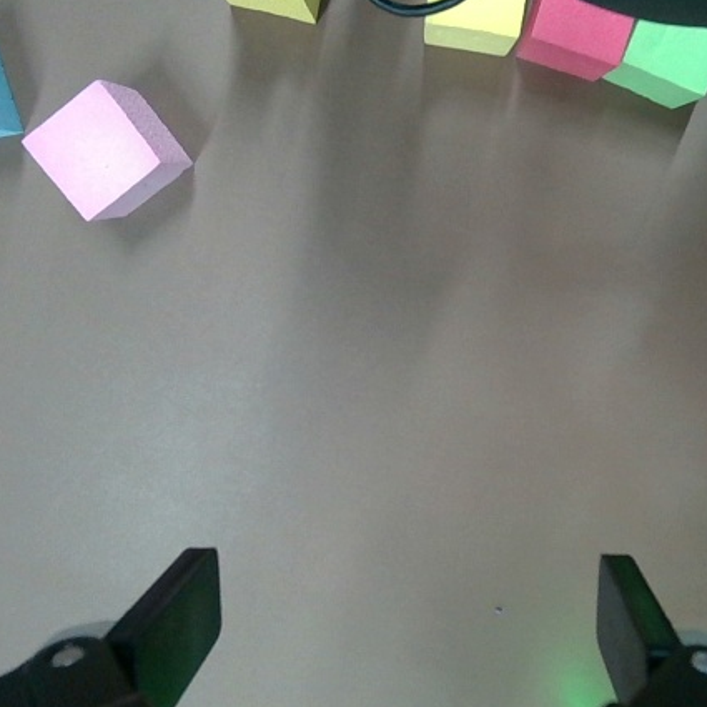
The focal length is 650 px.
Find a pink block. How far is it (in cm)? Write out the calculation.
Position in the image: (107, 150)
Endpoints: (60, 189), (155, 113)
Apparent size = √((155 - 60)² + (189 - 113)²) = 122 px
Actual size ≈ 8.1 cm
Distance = focal length × actual size / apparent size = 650 × 8.1 / 122 = 43.2 cm
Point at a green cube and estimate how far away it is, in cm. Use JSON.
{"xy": [669, 64], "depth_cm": 40.6}
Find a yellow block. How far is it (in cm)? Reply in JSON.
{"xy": [484, 22], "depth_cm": 39.1}
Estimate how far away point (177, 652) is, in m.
0.13
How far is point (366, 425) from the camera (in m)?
0.52
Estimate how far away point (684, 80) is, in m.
0.41
